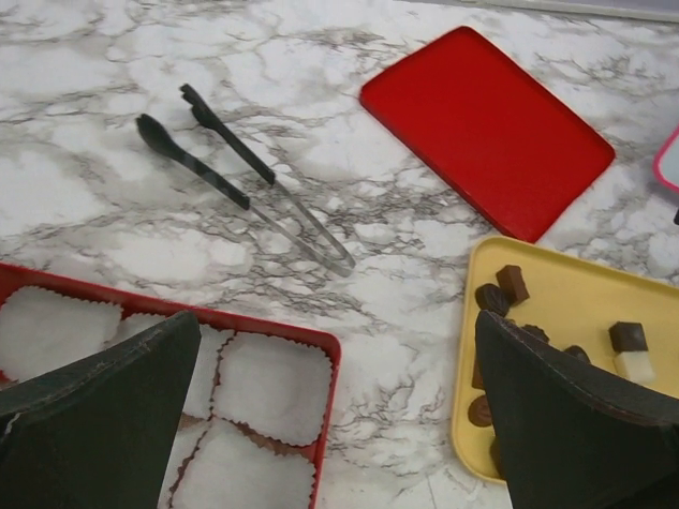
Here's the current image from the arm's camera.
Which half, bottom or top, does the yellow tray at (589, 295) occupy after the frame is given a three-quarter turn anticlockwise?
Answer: bottom
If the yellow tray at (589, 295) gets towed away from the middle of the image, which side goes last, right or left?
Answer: left
